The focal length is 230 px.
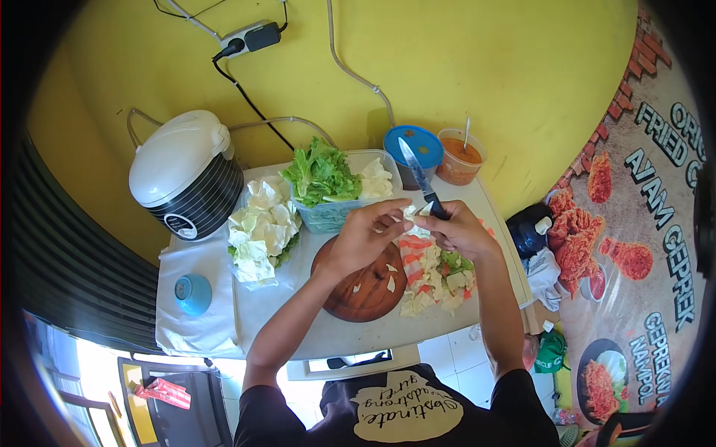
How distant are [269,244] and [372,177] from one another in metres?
0.25

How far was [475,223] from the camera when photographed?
31.9 centimetres

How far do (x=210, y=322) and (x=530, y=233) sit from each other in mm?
1623

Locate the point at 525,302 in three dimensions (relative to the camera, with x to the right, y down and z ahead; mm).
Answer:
(396, 201, 429)

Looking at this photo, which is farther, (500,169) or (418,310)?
(500,169)

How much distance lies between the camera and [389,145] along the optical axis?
0.54 metres

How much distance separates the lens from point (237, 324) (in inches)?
15.28

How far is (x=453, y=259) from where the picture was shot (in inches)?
17.86

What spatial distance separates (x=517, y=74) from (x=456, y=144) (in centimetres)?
47.0

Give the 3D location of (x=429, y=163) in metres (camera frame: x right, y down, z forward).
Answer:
(0.158, -0.134, 0.517)

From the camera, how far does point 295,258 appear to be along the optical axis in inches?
18.13

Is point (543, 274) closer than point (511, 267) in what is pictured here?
No

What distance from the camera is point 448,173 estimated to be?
577 millimetres

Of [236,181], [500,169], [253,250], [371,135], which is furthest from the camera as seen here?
[500,169]

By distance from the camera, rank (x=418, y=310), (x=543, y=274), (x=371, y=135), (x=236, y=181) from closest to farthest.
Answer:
(x=418, y=310), (x=236, y=181), (x=371, y=135), (x=543, y=274)

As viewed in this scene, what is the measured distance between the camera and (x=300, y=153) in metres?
0.41

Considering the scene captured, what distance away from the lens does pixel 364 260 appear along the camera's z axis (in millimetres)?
310

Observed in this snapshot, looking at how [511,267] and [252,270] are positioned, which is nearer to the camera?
[252,270]

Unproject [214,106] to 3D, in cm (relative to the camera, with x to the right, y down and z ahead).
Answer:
(-38.8, -29.9, 45.3)

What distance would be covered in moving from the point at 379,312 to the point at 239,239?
307 millimetres

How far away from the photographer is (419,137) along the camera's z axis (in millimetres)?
544

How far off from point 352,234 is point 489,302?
0.25 m

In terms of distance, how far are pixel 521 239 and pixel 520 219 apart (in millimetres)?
131
